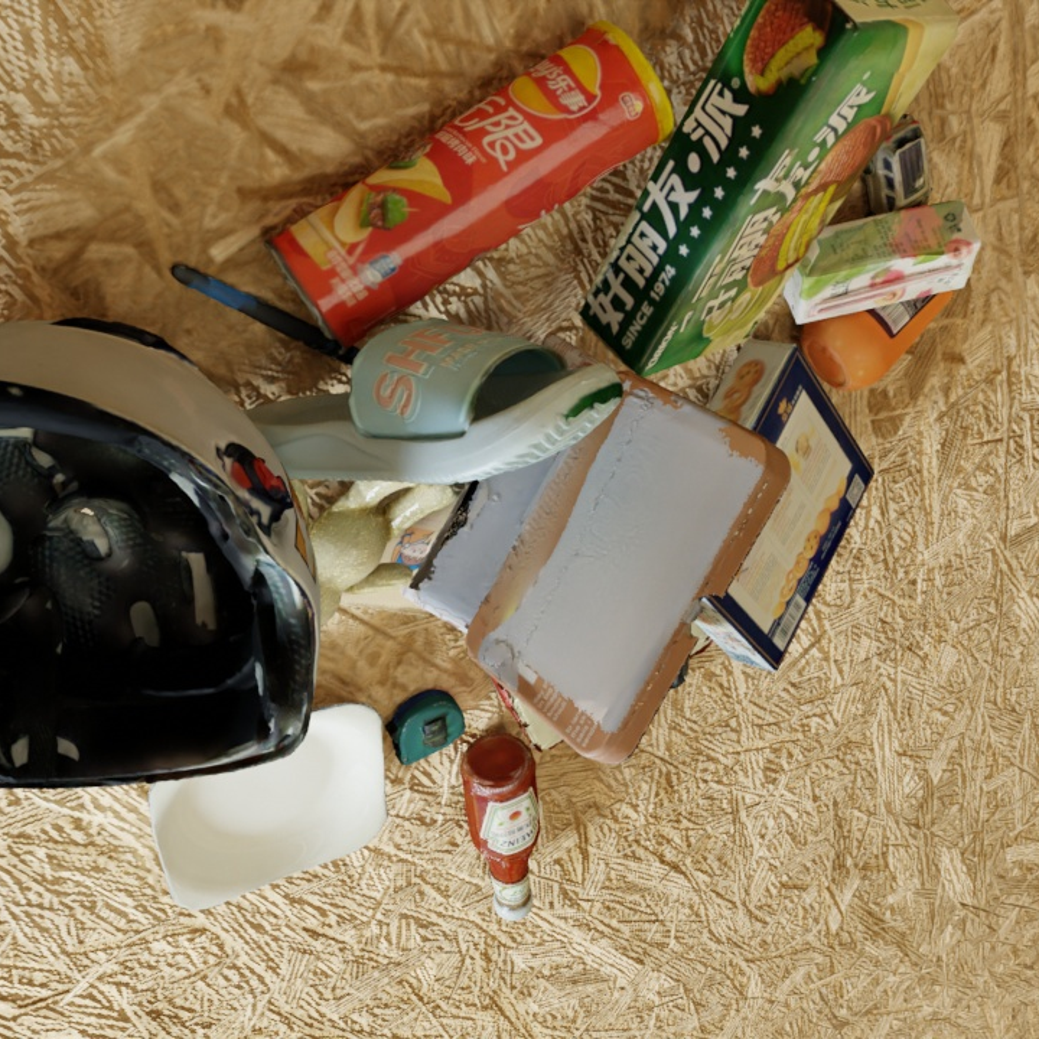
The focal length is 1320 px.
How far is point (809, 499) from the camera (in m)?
0.927
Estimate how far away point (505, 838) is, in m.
1.048
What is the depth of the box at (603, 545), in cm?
73.5
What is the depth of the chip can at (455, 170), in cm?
69.6
